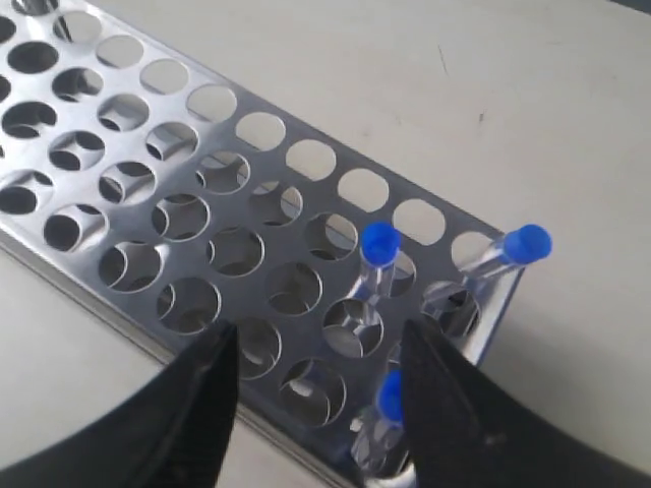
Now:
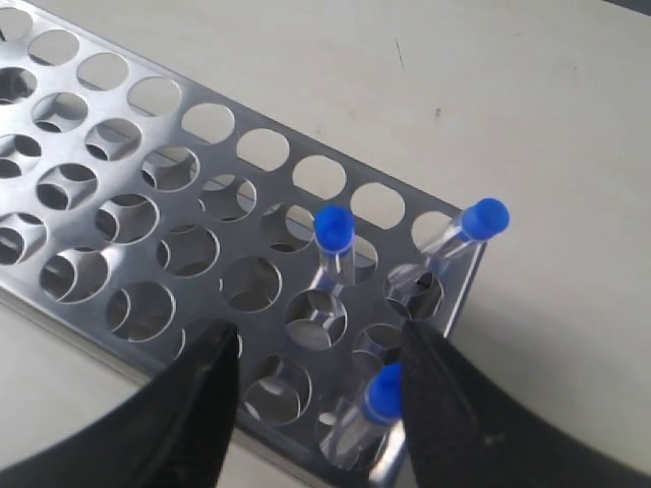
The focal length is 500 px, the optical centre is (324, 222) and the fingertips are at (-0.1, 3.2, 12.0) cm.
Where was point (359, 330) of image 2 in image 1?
[394, 342]
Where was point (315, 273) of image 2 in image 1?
[354, 283]
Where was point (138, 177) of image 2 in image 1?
[193, 178]
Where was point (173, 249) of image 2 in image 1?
[217, 248]
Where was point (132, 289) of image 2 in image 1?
[181, 283]
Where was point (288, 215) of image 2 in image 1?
[328, 222]
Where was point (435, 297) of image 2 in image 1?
[468, 314]
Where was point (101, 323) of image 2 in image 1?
[152, 314]
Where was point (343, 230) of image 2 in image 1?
[388, 246]
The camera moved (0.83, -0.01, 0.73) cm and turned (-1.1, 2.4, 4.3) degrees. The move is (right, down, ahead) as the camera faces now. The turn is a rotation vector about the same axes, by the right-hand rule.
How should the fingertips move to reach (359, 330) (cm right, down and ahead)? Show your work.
In image 1: (394, 342)
Lens distortion: small
Without the rotation = (394, 342) rotated by (1.1, -2.4, -4.3) degrees = (381, 327)
Shift in x = 381 − 359 = 22 px
Pixels from centre = 381 − 324 = 57 px
Depth = (focal length × move right − pixels from centre × move ahead) / shift = (500 × 0.83 − 57 × 0.73) / 22 = (415 − 41.61) / 22 = 373.39 / 22 = 17.0 cm
Right of the camera = (x − centre x) × depth / focal length = (359 − 324) × 17.0 / 500 = 1.2 cm
Down from the camera = (y − centre y) × depth / focal length = (330 − 222) × 17.0 / 500 = 3.7 cm
Offset = (right, down, depth) − fingertips = (1.2, 3.7, 17.0) − (-0.1, 3.2, 12.0) = (1.3, 0.5, 5.0) cm
Between the fingers? no
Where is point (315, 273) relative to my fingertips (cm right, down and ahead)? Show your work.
In image 1: (354, 283)
Lens distortion: small
Without the rotation = (354, 283) rotated by (1.1, -2.4, -4.3) degrees = (337, 272)
Shift in x = 337 − 315 = 22 px
Pixels from centre = 337 − 324 = 13 px
Depth = (focal length × move right − pixels from centre × move ahead) / shift = (500 × 0.83 − 13 × 0.73) / 22 = (415 − 9.49) / 22 = 405.51 / 22 = 18.4 cm
Right of the camera = (x − centre x) × depth / focal length = (315 − 324) × 18.4 / 500 = -0.3 cm
Down from the camera = (y − centre y) × depth / focal length = (273 − 222) × 18.4 / 500 = 1.9 cm
Offset = (right, down, depth) − fingertips = (-0.3, 1.9, 18.4) − (-0.1, 3.2, 12.0) = (-0.2, -1.3, 6.4) cm
Between the fingers? no
